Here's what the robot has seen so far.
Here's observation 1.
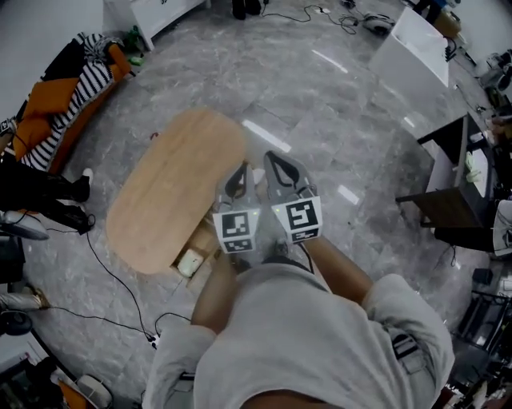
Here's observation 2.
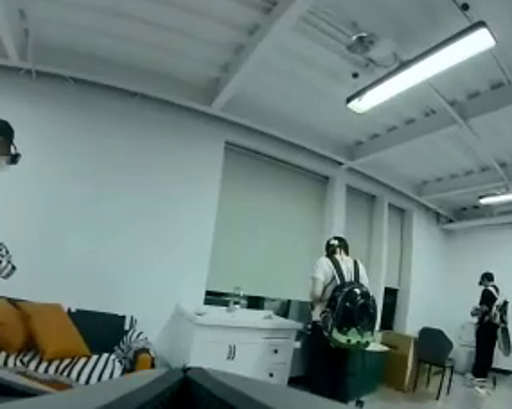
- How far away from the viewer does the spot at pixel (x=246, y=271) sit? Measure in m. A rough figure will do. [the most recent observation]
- Roughly 2.8 meters from the viewpoint.
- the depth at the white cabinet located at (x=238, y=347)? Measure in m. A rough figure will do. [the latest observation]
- About 2.0 meters from the camera.
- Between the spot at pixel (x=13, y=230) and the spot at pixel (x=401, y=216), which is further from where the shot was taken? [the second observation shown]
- The spot at pixel (x=401, y=216) is further away.
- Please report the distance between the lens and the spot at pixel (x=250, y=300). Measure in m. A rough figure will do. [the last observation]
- Roughly 2.8 meters.
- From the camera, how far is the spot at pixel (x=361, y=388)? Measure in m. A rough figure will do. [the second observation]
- The spot at pixel (x=361, y=388) sits about 2.4 meters away.
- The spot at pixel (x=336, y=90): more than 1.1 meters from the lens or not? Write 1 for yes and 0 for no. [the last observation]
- 1
